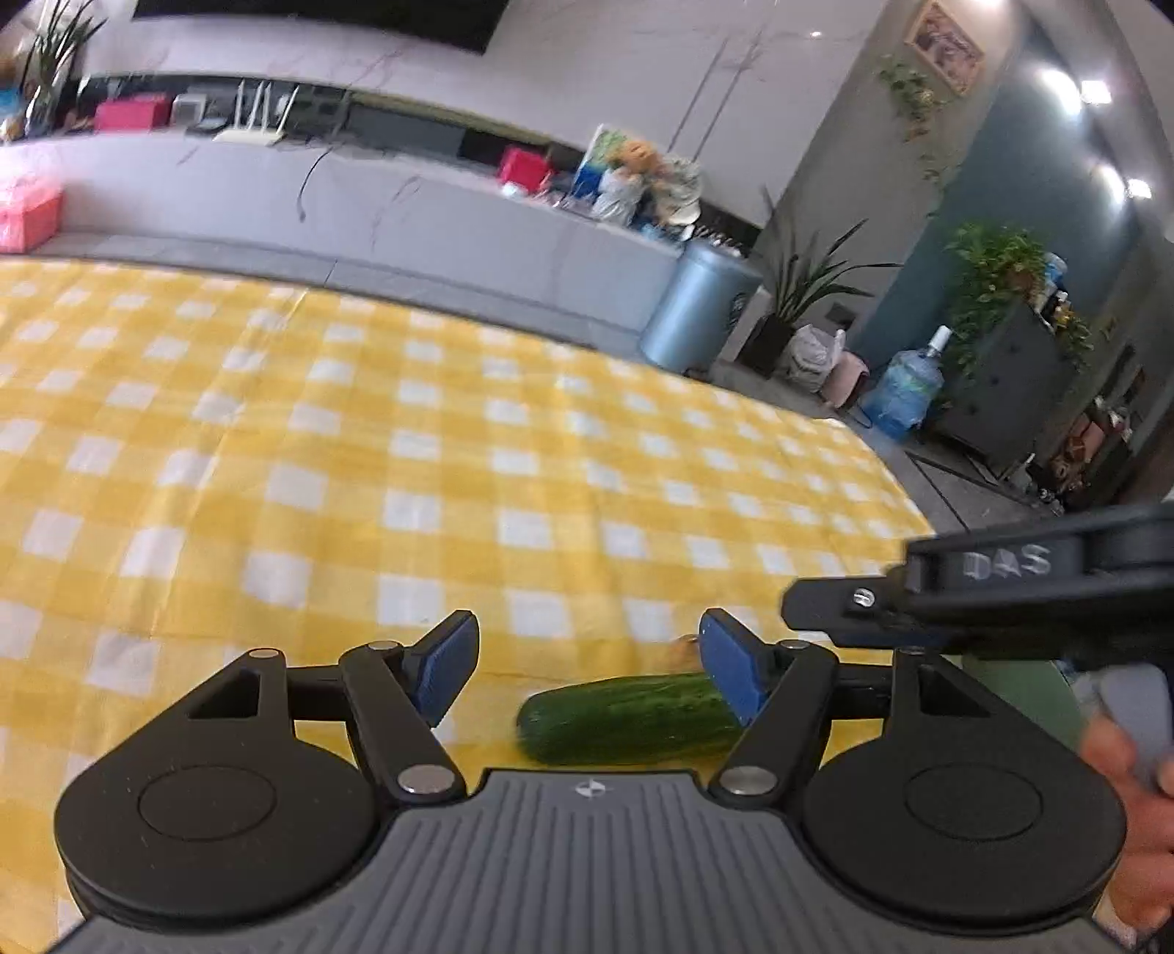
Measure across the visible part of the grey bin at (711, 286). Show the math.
Physical size ≈ 23.1 cm
Opposite edges: (664, 293), (733, 327)
Size in the image = √((733 - 664)² + (327 - 293)²) = 77 px
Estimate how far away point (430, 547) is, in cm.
27.6
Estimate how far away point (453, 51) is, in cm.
123.2
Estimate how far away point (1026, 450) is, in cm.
281.3
